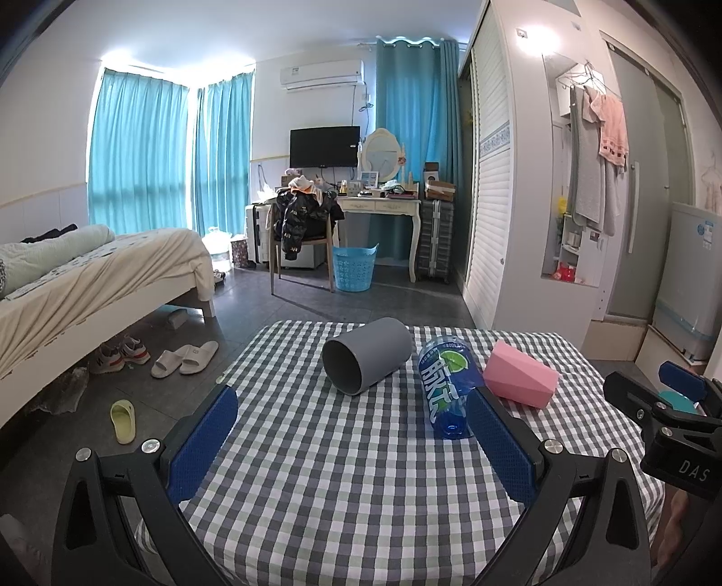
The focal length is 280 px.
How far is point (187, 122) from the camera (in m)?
2.549
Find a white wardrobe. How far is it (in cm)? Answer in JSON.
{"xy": [485, 127], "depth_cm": 135.1}
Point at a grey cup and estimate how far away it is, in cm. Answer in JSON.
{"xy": [364, 354], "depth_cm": 29.9}
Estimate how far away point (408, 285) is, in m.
2.306
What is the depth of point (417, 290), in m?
2.210
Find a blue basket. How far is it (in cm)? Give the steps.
Pixel: (352, 263)
Endpoints: (333, 269), (373, 268)
Size in the image = √((373 - 333)² + (269 - 268)²) = 40 px
Actual size ≈ 29.7 cm
Depth = focal length · actual size / size in the image = 280 · 29.7 / 40 = 207.9 cm
